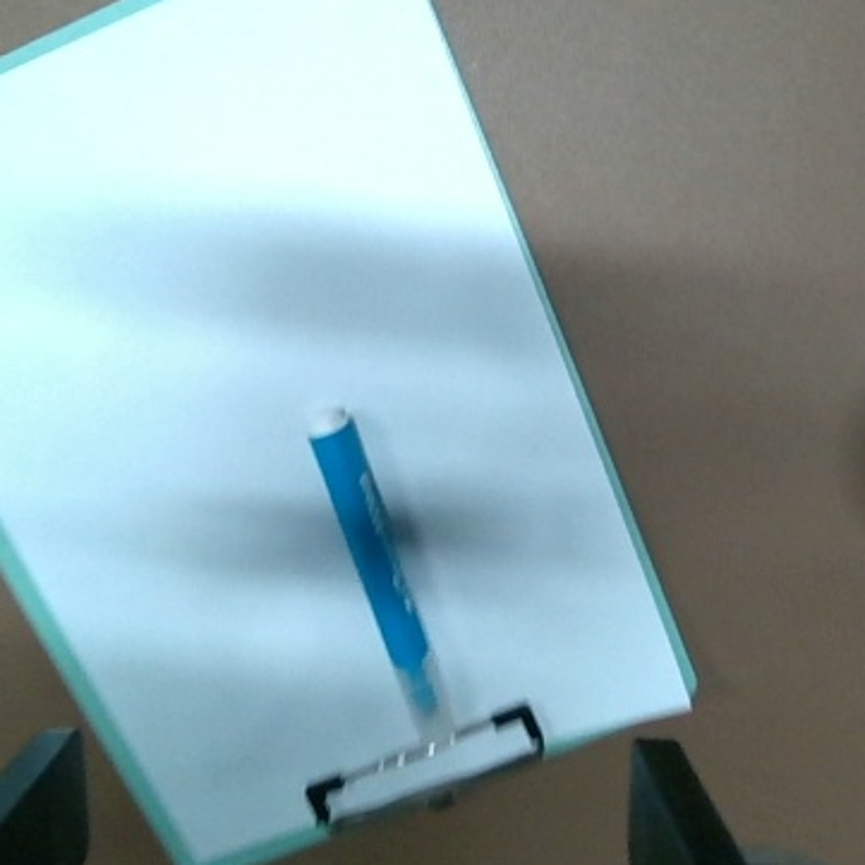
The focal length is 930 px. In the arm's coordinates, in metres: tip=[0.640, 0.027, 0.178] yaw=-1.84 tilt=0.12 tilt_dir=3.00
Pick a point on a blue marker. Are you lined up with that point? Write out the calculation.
Blue marker: pixel (334, 437)
Going straight down, the gripper lands at: (384, 477)
Error right in the image: about -0.017 m
Error up in the image: about 0.019 m
Image right, in the arm's axes = (cos(yaw), sin(yaw)) = (cos(-1.84), sin(-1.84)) = (-0.266, -0.964)
Image up, in the arm's axes = (-sin(yaw), cos(yaw)) = (0.964, -0.266)
Move = error right * image right + error up * image up = -0.017 * (-0.266, -0.964) + 0.019 * (0.964, -0.266) = (0.023, 0.011) m
New position = tip + move = (0.640, 0.027) + (0.023, 0.011) = (0.663, 0.038) m
Length of the move = sqrt(0.023^2 + 0.011^2) = 0.025 m
Lined up (within 0.02 m)? 0.025 >= 0.02, so no
